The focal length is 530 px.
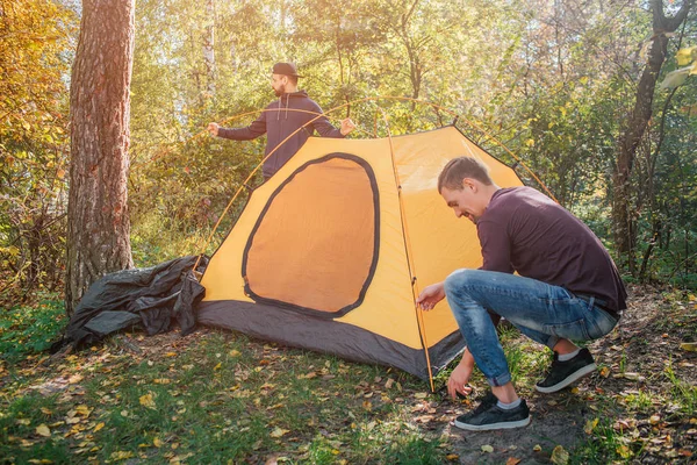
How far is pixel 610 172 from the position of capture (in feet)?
22.9

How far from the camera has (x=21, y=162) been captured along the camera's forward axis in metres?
5.09

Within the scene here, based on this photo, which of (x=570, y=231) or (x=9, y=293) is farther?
(x=9, y=293)

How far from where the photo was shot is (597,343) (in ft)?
11.1

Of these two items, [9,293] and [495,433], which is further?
[9,293]

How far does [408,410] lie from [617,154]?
3.93 meters

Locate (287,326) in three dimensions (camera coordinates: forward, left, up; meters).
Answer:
(3.60, 0.41, -0.64)

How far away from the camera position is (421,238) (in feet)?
10.9

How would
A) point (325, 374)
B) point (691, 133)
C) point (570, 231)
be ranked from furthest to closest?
point (691, 133) → point (325, 374) → point (570, 231)

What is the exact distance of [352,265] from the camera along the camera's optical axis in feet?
11.9

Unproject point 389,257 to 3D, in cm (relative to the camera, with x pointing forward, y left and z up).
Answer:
(338, -26, -16)

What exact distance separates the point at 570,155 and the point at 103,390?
6263 millimetres

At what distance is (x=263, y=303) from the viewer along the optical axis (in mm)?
3783

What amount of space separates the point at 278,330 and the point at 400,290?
0.92m

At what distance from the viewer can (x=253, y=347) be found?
364 cm

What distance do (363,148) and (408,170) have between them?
0.37 metres

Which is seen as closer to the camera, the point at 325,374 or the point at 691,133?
the point at 325,374

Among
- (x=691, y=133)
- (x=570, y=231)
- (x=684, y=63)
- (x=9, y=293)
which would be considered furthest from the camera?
(x=691, y=133)

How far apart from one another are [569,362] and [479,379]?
56cm

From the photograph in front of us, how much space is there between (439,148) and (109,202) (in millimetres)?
2538

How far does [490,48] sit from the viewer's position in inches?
550

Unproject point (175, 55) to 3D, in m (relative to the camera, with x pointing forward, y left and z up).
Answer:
(15.59, 5.07, 5.21)

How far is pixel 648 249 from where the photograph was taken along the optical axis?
4652 mm
